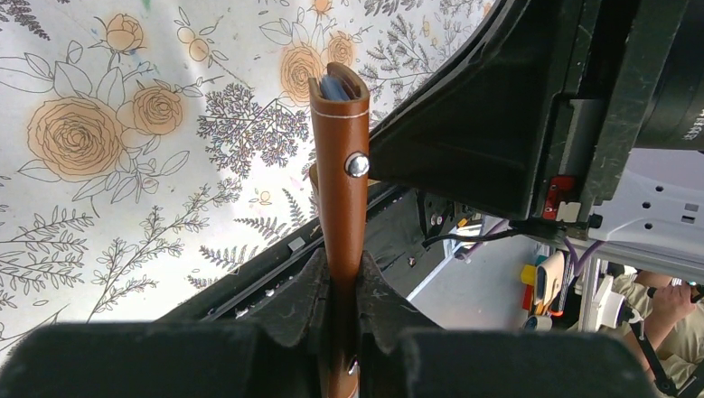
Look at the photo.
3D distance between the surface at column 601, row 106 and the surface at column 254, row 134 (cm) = 19.9
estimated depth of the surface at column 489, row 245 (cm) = 57.7
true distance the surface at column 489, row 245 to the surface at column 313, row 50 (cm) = 41.5
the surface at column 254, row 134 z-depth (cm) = 26.0
